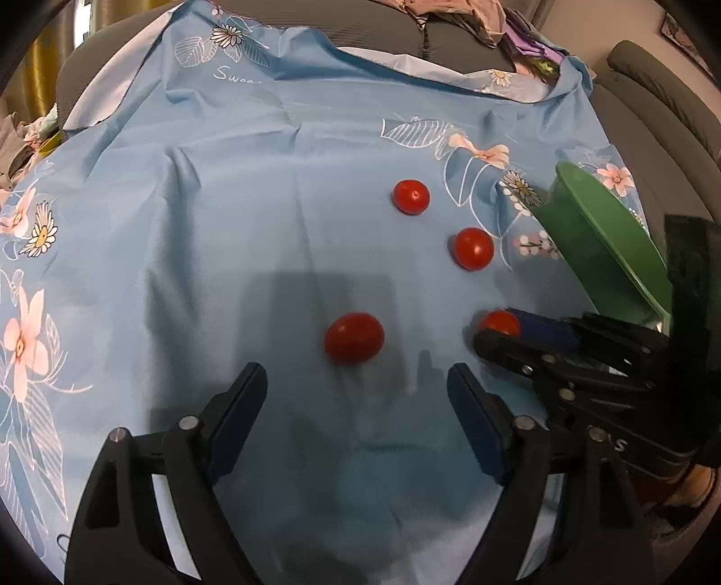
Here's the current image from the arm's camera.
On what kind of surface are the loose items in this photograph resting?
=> They are resting on a light blue cloth decorated with flowers and leaves.
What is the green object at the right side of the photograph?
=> It appears to be a green container with an open top, such as a bowl or a basket.
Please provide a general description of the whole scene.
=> Several small red tomatoes are spread over a blue floral cloth that appears to be draped over dark grey seating. A green container stands at the right, near a black mechanical gripper, and the dark jaws of another gripper extend into view from the bottom. Some crumpled fabrics are visible in the background.
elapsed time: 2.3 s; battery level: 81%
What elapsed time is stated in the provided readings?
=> The stated elapsed time is 2.3 seconds.
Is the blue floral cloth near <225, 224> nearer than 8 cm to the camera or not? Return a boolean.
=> false
